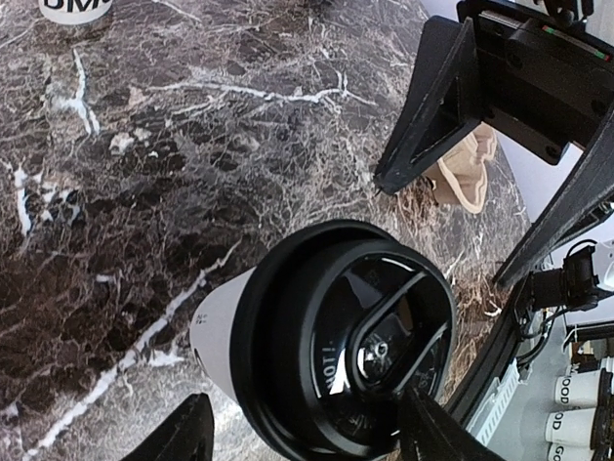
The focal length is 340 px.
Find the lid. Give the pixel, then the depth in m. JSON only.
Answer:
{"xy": [347, 337], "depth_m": 0.095}

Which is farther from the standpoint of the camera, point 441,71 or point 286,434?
point 441,71

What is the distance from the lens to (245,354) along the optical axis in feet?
0.279

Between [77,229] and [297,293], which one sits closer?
[297,293]

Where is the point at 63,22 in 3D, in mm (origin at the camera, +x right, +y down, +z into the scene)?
(-171, -147, 161)

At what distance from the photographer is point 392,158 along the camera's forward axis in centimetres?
12.7

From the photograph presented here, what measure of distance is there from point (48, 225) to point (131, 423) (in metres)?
0.118

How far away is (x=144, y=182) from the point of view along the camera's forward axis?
183mm

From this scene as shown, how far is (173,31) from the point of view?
214 mm

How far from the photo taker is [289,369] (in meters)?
0.082

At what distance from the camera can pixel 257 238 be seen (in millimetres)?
219

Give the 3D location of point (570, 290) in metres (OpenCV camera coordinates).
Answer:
(0.392, 0.088, 0.386)

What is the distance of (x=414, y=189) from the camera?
33.5cm

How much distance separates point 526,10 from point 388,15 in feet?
1.305

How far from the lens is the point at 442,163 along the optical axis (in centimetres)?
29.9

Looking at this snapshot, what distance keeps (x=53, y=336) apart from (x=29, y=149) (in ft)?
0.349

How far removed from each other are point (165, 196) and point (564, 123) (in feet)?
0.709

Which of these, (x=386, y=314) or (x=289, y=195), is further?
(x=289, y=195)
